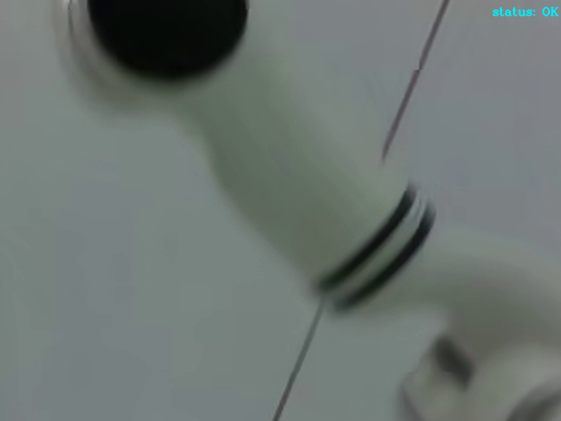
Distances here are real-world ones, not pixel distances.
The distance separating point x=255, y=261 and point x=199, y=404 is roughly 10.0 centimeters.
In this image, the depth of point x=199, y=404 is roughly 72.9 centimeters.
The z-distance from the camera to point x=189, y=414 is 72.7 centimeters.
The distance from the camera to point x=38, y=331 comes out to 70.7 centimeters.
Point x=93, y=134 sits 71.5 centimeters from the camera.
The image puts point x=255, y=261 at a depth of 73.4 centimeters.
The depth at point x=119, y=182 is 71.8 centimeters.
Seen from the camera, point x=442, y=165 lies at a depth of 76.4 centimeters.
